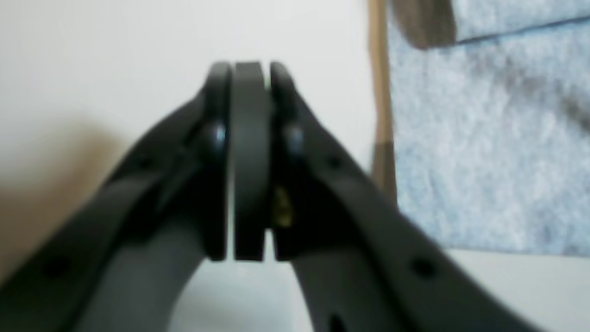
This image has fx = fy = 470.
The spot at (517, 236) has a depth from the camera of 20.3 centimetres.
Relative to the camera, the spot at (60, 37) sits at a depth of 24.3 centimetres.
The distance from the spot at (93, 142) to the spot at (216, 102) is 17.4 centimetres.
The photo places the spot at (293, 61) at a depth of 21.8 centimetres.
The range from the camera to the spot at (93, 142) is 24.8 centimetres.
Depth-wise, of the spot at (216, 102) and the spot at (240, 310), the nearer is the spot at (216, 102).
